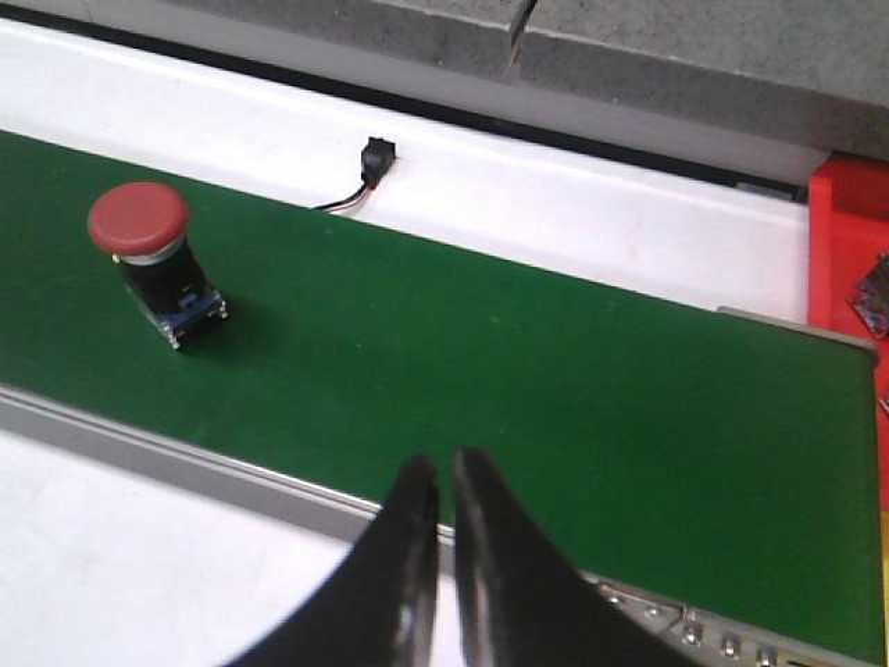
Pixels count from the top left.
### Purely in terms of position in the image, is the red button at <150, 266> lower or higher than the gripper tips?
In the image, the red button at <150, 266> appears higher than the gripper tips.

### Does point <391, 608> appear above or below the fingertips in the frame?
In the frame, point <391, 608> is below the fingertips.

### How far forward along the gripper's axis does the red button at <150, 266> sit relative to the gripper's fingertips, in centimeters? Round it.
Approximately 17cm.

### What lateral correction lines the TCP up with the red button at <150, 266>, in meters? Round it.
Probably 0.12m left.

